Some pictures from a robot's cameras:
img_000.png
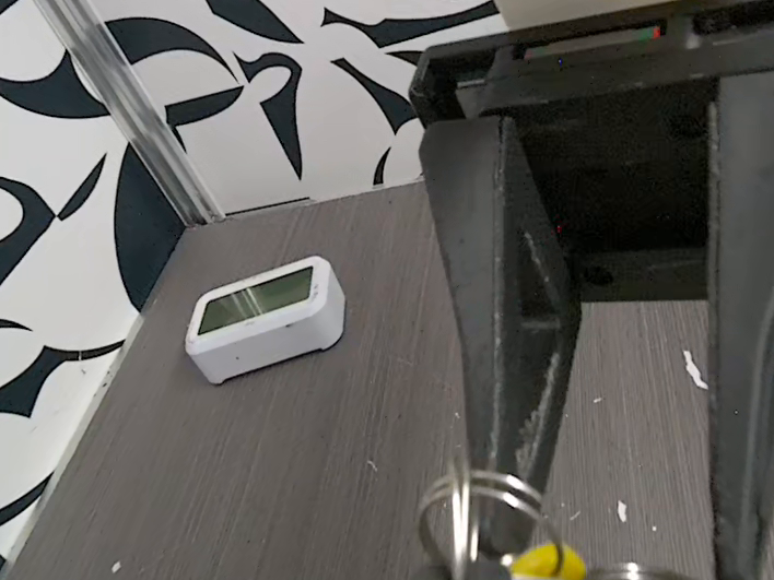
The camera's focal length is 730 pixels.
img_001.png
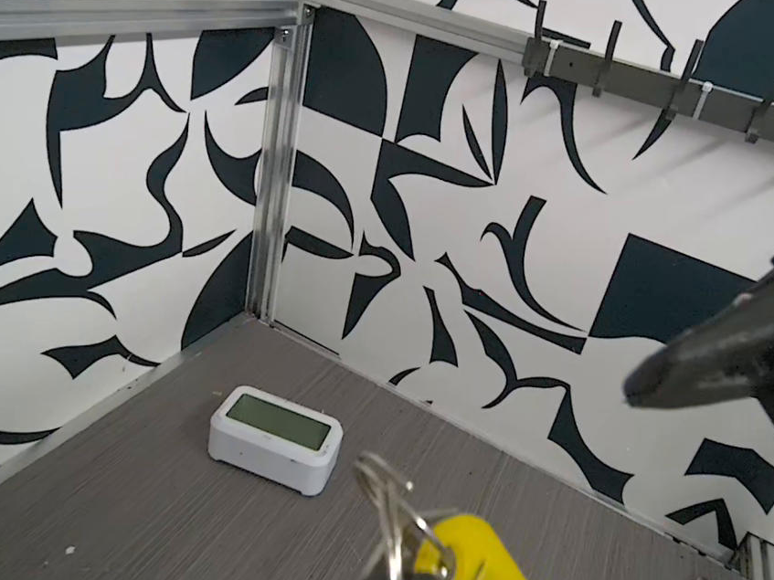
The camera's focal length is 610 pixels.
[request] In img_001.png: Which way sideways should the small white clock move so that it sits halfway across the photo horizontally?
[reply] right
